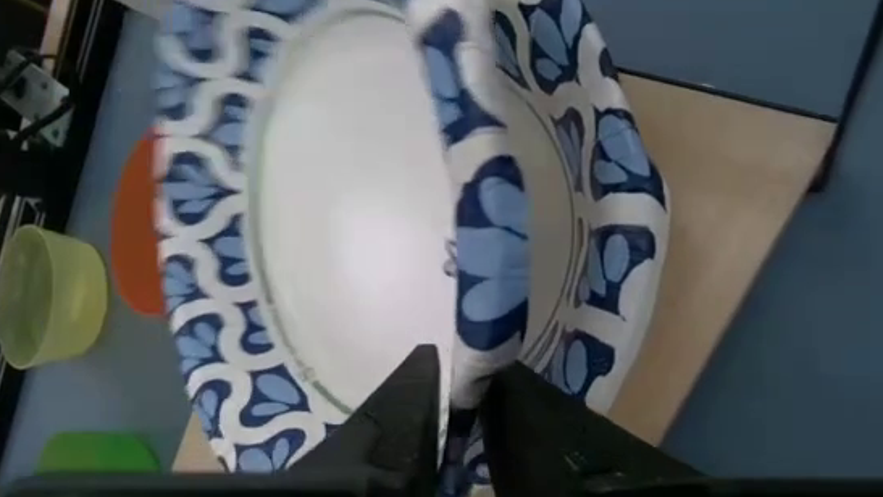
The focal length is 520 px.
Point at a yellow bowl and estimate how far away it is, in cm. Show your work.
Position in the image: (52, 281)
Endpoints: (50, 233), (50, 360)
Size in the image = 360 − 233 = 127 px
True size ≈ 11.1 cm
Distance from the camera = focal length × true size / size in the image = 520 × 11.1 / 127 = 45.4 cm
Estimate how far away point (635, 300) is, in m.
0.110
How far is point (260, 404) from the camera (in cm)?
19.5
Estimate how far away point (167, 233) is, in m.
0.212
